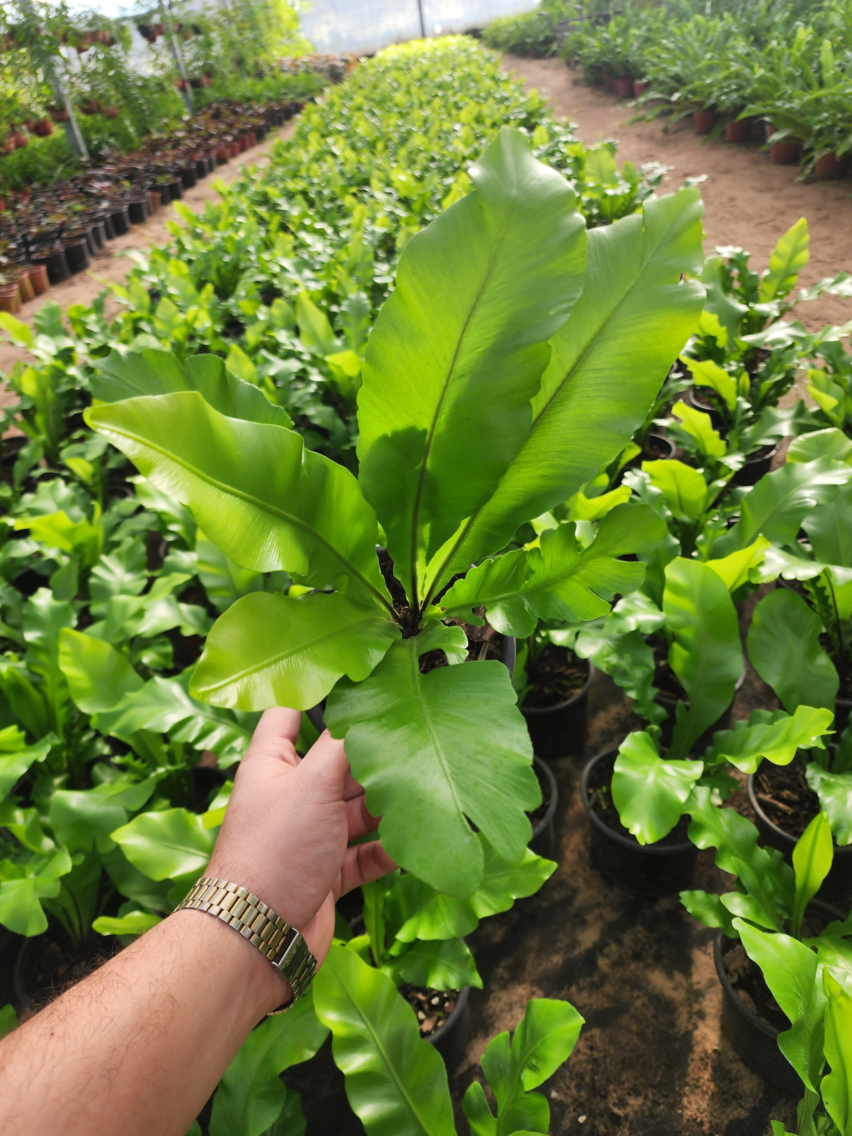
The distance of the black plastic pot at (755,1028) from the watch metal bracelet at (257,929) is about 376mm.
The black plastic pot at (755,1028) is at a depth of 581mm.
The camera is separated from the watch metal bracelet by 413mm.
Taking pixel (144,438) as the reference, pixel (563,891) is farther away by 437mm.
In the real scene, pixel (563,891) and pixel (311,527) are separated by 514mm, point to point.
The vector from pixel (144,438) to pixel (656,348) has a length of 235mm.
